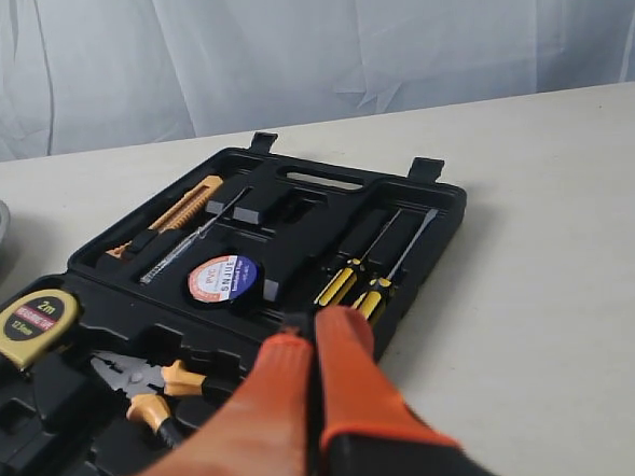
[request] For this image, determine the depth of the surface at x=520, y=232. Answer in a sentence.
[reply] From where the picture was taken, the surface at x=520, y=232 is about 42.6 cm away.
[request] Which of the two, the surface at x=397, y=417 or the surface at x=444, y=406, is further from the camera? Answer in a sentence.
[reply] Ranking the surface at x=397, y=417 and the surface at x=444, y=406 by depth, the farther comes out as the surface at x=444, y=406.
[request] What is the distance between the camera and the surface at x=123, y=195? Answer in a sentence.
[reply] The surface at x=123, y=195 is at a depth of 56.8 cm.
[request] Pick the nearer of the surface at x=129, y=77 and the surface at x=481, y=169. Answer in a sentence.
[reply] For the surface at x=129, y=77 versus the surface at x=481, y=169, closer to the camera is the surface at x=481, y=169.
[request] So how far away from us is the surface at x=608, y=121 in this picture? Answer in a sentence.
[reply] The estimated depth of the surface at x=608, y=121 from the camera is 54.8 cm.
